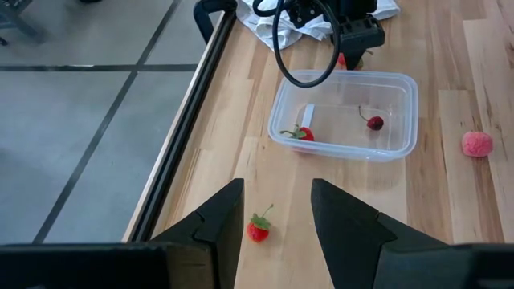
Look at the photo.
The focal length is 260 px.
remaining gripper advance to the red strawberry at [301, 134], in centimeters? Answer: 25.8 centimeters.
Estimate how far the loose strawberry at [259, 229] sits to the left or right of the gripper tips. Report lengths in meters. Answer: 0.011 meters to the left.
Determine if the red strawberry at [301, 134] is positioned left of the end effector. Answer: No.
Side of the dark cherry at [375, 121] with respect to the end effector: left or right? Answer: Right.
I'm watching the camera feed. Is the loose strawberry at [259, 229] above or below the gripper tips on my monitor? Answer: Below.
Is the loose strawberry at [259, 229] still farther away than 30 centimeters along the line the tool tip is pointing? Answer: No.
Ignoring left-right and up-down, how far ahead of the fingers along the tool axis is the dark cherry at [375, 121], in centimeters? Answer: 24.8 centimeters.
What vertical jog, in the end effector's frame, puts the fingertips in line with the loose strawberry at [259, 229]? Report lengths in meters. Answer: 0.146 meters down.
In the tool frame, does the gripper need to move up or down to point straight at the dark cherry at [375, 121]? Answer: Down.
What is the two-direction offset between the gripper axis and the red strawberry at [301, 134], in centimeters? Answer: 4.9 centimeters to the right / 5.4 centimeters down.
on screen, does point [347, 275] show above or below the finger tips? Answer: Below.
